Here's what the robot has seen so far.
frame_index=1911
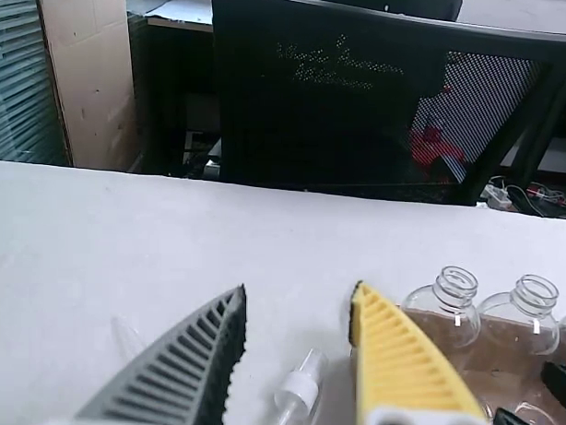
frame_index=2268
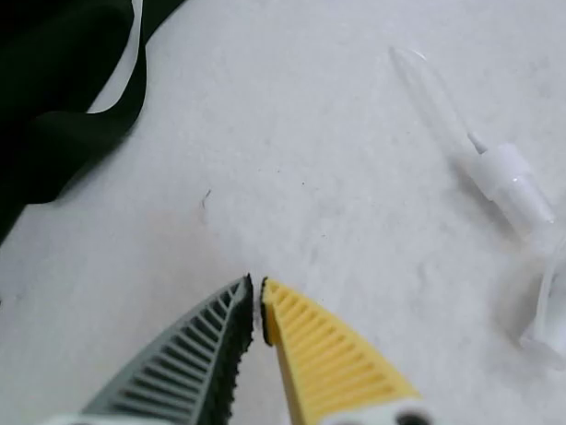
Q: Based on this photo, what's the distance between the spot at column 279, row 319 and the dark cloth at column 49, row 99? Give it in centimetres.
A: 25.5 cm
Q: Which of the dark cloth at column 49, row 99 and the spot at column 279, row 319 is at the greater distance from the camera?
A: the dark cloth at column 49, row 99
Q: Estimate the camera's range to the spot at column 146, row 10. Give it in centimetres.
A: 33.1 cm
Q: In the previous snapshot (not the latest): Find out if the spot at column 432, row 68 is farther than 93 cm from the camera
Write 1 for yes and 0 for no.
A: 0
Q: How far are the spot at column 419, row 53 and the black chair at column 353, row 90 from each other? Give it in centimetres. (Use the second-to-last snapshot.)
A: 9.7 cm
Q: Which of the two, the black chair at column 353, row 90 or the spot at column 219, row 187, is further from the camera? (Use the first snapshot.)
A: the black chair at column 353, row 90
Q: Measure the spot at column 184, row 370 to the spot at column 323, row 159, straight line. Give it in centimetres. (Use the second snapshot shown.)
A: 16.9 cm
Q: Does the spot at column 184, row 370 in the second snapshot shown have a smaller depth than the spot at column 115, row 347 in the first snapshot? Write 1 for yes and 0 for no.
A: 1
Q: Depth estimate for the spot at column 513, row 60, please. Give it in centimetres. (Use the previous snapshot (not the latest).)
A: 51.1 cm
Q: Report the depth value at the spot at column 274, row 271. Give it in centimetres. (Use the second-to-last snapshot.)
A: 37.0 cm
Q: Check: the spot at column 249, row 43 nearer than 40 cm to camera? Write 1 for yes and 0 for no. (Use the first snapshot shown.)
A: 0
